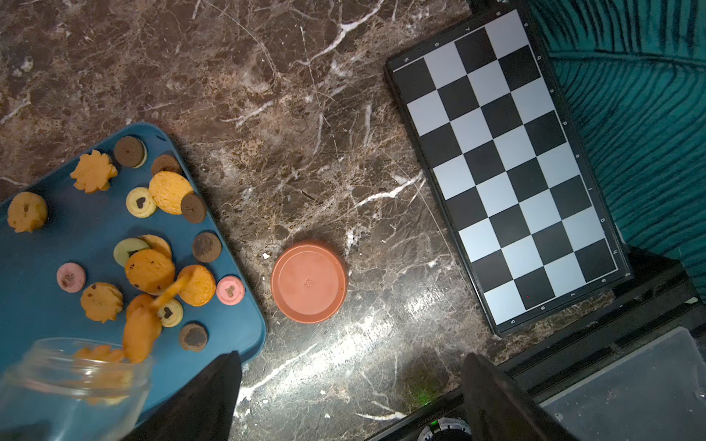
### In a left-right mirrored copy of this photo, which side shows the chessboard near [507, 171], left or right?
left

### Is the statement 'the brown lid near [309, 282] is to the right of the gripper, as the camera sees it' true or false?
false

